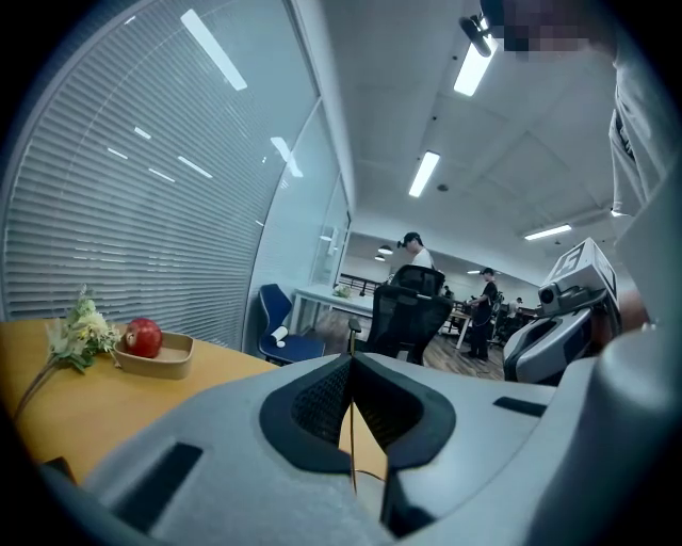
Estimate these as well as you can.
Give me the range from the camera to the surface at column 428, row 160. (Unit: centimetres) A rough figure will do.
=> 183
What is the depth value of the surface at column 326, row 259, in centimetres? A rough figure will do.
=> 255
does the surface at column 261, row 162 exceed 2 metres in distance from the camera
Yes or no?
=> No.
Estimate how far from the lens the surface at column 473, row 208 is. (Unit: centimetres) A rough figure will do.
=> 342
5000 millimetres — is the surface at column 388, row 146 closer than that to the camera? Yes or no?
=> Yes.
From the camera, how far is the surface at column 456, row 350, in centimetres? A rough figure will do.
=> 263
